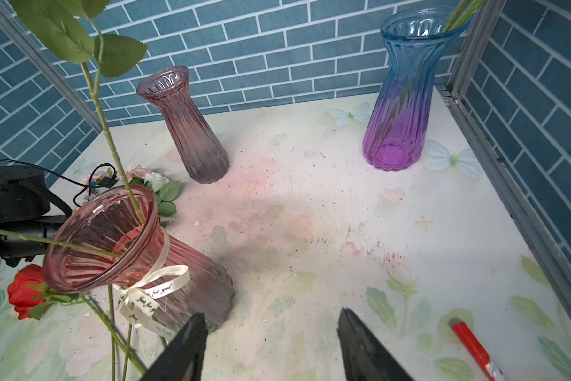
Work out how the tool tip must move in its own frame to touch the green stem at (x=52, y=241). left 7.4in, down 1.1in, forward 3.6in
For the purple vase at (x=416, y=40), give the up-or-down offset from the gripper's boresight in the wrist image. up 5.2in
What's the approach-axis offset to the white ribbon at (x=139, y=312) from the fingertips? 2.9in
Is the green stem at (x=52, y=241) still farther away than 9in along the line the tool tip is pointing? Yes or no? no
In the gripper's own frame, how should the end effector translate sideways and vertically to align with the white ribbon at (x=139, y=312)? left 4.7in, down 3.6in
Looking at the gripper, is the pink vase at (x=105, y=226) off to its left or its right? left
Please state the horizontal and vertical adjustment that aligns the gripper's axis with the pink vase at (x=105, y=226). left 6.6in, down 1.5in
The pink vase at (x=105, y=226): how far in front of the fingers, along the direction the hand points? 5.0in
